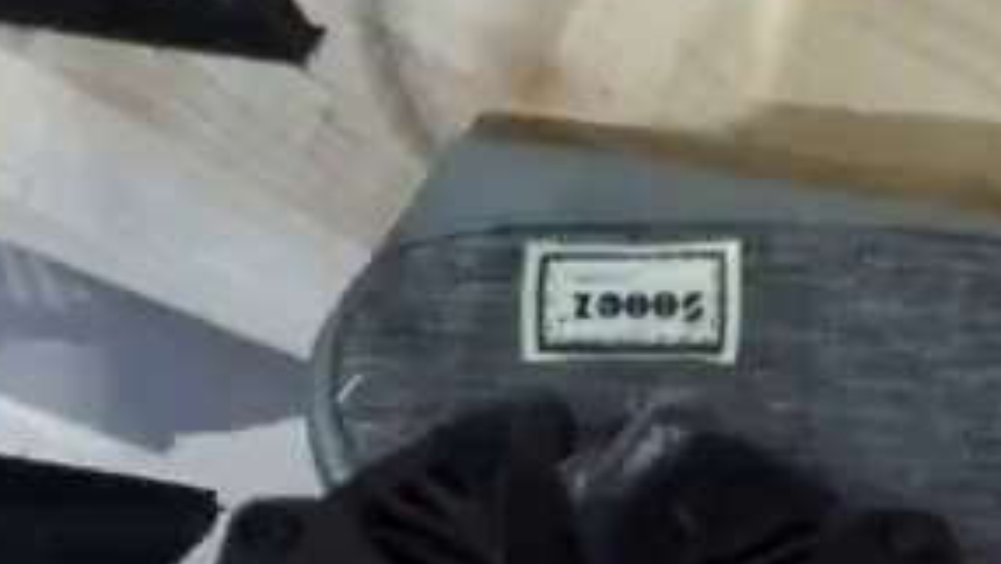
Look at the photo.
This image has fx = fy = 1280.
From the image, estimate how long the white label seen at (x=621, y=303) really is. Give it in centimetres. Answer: 3.8
